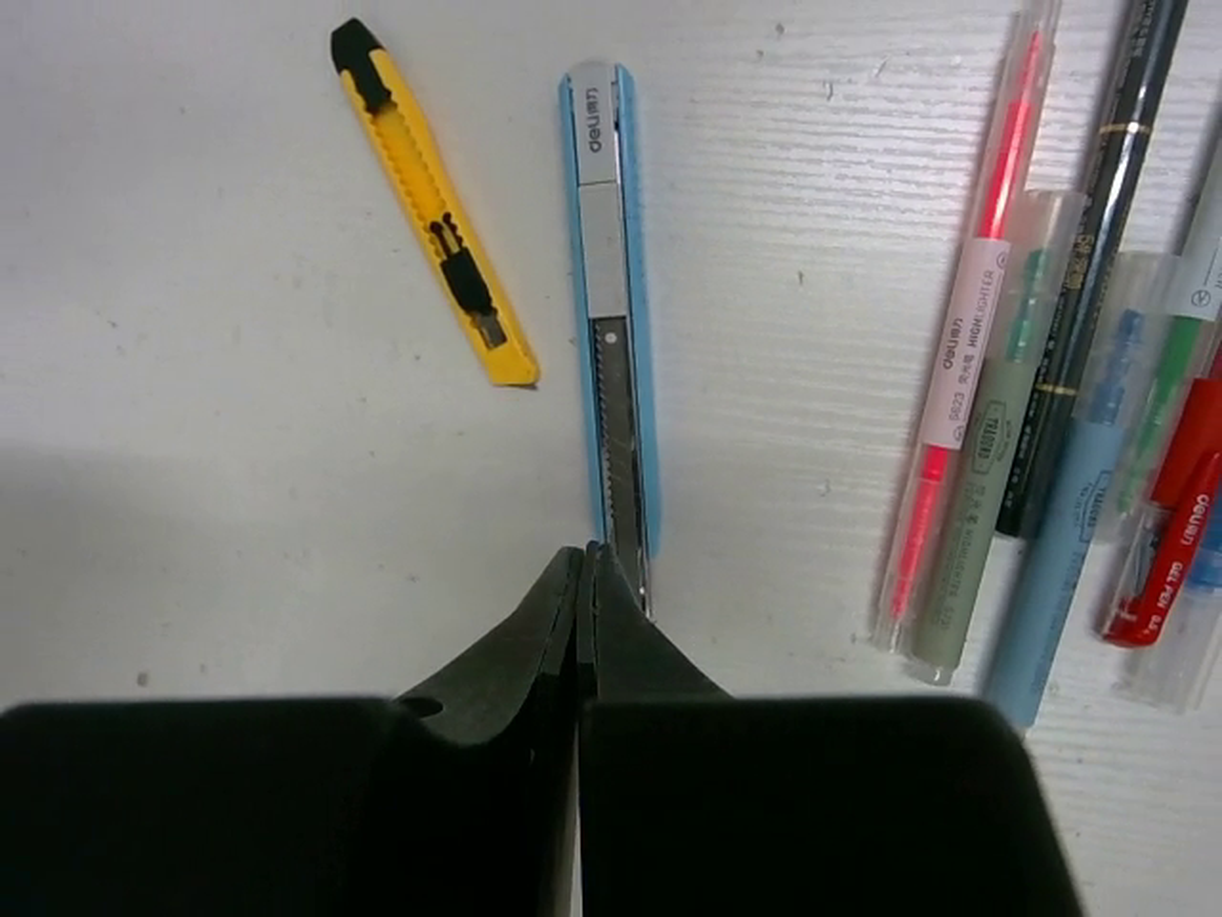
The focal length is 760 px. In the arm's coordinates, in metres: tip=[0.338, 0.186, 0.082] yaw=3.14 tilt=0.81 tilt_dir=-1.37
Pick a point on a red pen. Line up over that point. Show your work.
Red pen: at (1177, 514)
Spot straight below the gripper: (637, 519)
Error right in the picture ≈ 0.125 m
Error up in the picture ≈ 0.003 m
Picture right, in the arm's axes = (cos(yaw), sin(yaw)) = (cos(3.14), sin(3.14)) = (-1.000, 0.002)
Picture up, in the arm's axes = (-sin(yaw), cos(yaw)) = (-0.002, -1.000)
Move = error right · picture right + error up · picture up = 0.125 · (-1.000, 0.002) + 0.003 · (-0.002, -1.000) = (-0.125, -0.003) m
Target = tip + move = (0.338, 0.186) + (-0.125, -0.003) = (0.213, 0.183) m
Length of the move = √((-0.125)² + (-0.003)²) = 0.125 m
Already lined up (within 0.02 m)? 0.125 ≥ 0.02, so no
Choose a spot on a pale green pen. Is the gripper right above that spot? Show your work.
Pale green pen: at (1045, 220)
Spot straight below the gripper: (637, 519)
Error right in the picture ≈ 0.096 m
Error up in the picture ≈ 0.071 m
Picture right, in the arm's axes = (cos(yaw), sin(yaw)) = (cos(3.14), sin(3.14)) = (-1.000, 0.002)
Picture up, in the arm's axes = (-sin(yaw), cos(yaw)) = (-0.002, -1.000)
Move = error right · picture right + error up · picture up = 0.096 · (-1.000, 0.002) + 0.071 · (-0.002, -1.000) = (-0.096, -0.071) m
Target = tip + move = (0.338, 0.186) + (-0.096, -0.071) = (0.242, 0.115) m
Length of the move = √((-0.096)² + (-0.071)²) = 0.119 m
Lined up (within 0.02 m)? 0.119 ≥ 0.02, so no
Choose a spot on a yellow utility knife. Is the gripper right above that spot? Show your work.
Yellow utility knife: at (384, 104)
Spot straight below the gripper: (637, 519)
Error right in the picture ≈ -0.063 m
Error up in the picture ≈ 0.109 m
Picture right, in the arm's axes = (cos(yaw), sin(yaw)) = (cos(3.14), sin(3.14)) = (-1.000, 0.002)
Picture up, in the arm's axes = (-sin(yaw), cos(yaw)) = (-0.002, -1.000)
Move = error right · picture right + error up · picture up = -0.063 · (-1.000, 0.002) + 0.109 · (-0.002, -1.000) = (0.063, -0.109) m
Target = tip + move = (0.338, 0.186) + (0.063, -0.109) = (0.401, 0.077) m
Length of the move = √(0.063² + (-0.109)²) = 0.126 m
Lined up (within 0.02 m)? 0.126 ≥ 0.02, so no
